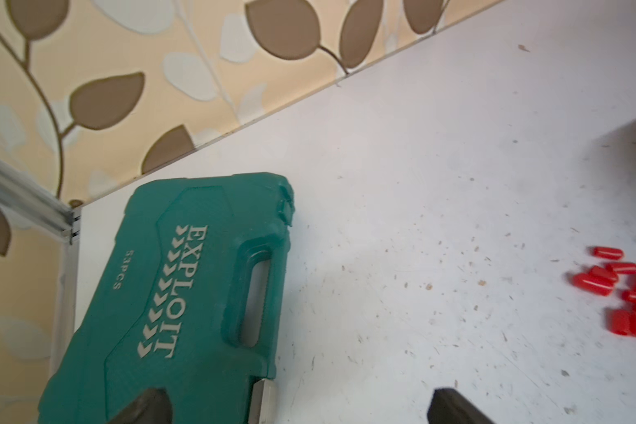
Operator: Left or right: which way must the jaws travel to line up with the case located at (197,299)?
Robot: left
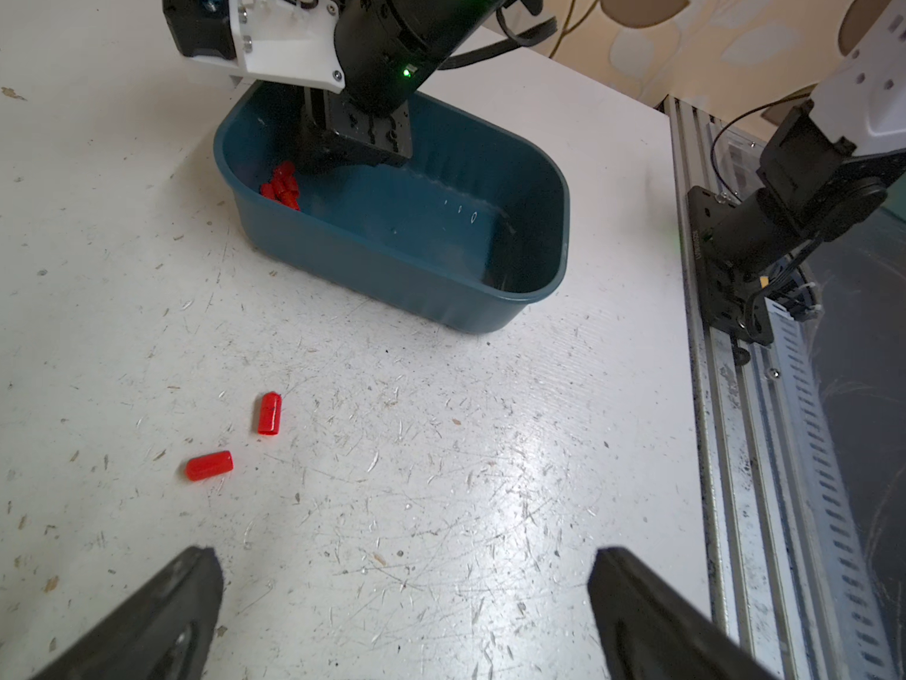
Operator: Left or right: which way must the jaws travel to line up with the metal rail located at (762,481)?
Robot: right
